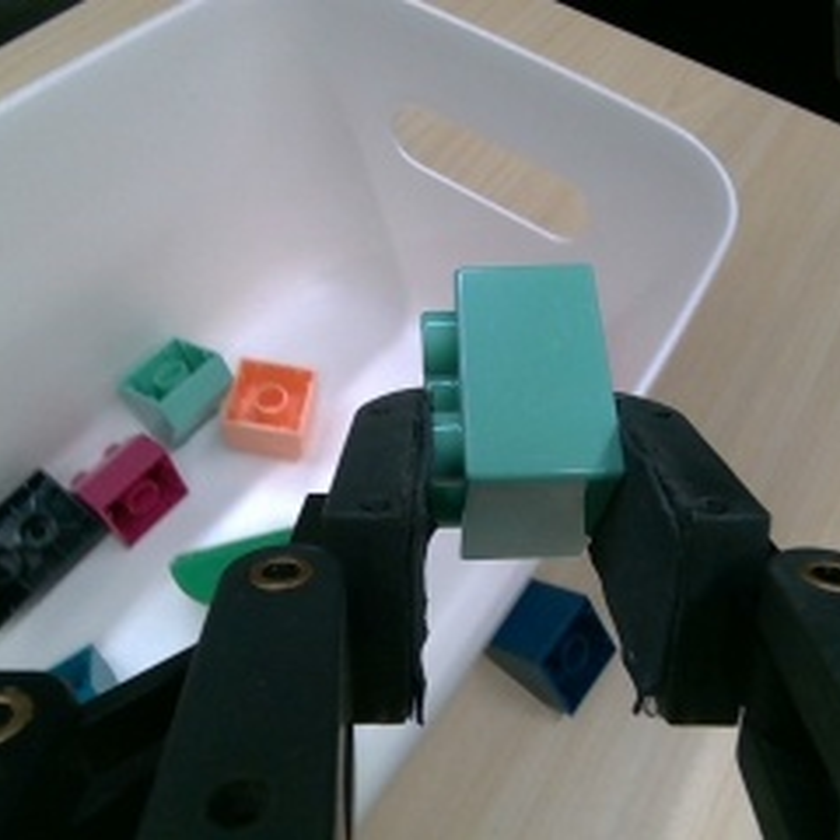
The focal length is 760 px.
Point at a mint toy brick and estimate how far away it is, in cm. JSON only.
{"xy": [176, 386], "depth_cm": 29.3}
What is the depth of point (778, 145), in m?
0.466
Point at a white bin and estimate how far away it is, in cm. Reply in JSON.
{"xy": [187, 194], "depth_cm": 27.7}
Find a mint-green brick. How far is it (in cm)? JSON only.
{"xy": [526, 442], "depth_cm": 8.3}
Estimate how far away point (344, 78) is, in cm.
28.0
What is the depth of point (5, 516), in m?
0.263
